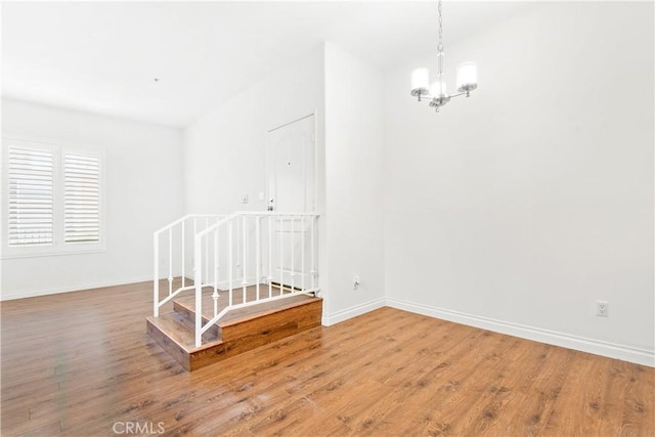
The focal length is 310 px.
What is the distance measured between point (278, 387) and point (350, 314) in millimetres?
1470

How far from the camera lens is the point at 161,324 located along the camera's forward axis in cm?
271

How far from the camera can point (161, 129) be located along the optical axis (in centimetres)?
558

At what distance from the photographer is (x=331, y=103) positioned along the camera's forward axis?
124 inches

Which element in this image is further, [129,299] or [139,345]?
[129,299]

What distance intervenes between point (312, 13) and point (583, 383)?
3436mm

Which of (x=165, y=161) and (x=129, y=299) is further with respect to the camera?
(x=165, y=161)

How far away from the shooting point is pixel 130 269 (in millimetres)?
5191

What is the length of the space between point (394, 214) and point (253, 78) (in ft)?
8.10

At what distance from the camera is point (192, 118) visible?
529 cm

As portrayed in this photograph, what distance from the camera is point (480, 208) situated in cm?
296

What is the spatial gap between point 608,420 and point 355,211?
2432 mm

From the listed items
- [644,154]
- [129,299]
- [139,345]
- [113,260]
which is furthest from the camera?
[113,260]

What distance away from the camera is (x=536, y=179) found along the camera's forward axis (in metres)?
2.64

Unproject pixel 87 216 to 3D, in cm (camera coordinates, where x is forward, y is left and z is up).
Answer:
(478, 375, 3)

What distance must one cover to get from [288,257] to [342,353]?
153cm

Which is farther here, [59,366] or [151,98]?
[151,98]

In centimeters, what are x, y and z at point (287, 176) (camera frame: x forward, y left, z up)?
(367, 49, 50)

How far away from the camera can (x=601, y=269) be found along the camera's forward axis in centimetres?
236

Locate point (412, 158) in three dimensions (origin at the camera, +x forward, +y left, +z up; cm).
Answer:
(347, -97, 69)

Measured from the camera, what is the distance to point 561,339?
2514 millimetres

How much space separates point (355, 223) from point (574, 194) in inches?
76.4

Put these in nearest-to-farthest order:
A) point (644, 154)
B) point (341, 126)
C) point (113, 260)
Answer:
point (644, 154) < point (341, 126) < point (113, 260)
